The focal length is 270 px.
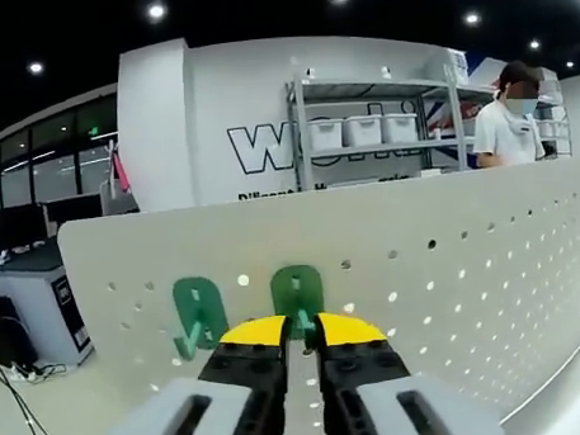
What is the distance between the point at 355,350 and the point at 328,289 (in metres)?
0.060

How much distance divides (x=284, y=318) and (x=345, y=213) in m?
0.057

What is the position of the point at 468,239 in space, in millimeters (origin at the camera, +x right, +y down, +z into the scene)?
(110, 16, 139)

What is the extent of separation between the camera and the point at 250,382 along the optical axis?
65 mm

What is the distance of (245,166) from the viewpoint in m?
2.508

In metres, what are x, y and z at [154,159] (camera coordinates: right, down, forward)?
(-1.217, -0.494, 2.135)

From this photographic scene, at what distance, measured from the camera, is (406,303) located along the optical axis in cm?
14.1

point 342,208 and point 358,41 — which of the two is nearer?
point 342,208

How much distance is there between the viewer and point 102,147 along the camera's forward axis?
2.606 m

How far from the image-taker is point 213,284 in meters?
0.127

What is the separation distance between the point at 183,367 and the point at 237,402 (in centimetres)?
10.6

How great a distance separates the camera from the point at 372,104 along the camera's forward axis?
8.312 feet

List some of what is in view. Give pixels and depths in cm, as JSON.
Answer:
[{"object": "pegboard", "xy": [454, 260], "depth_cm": 14.0}, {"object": "green hook", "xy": [297, 296], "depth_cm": 12.9}]

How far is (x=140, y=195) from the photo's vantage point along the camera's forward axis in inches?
85.25

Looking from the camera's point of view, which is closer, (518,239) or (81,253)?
(81,253)

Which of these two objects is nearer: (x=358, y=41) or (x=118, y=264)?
(x=118, y=264)

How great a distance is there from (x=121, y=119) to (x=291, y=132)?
5.505 ft

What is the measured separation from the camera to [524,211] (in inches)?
5.60
